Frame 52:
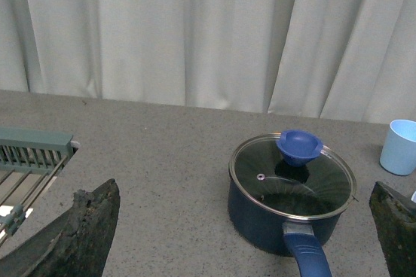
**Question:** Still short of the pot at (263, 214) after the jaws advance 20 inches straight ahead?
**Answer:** No.

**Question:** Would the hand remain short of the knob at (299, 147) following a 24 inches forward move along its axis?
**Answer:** No.

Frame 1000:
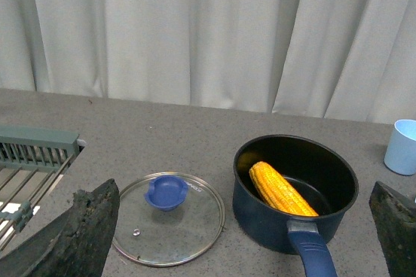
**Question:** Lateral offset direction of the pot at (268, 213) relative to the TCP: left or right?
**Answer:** right

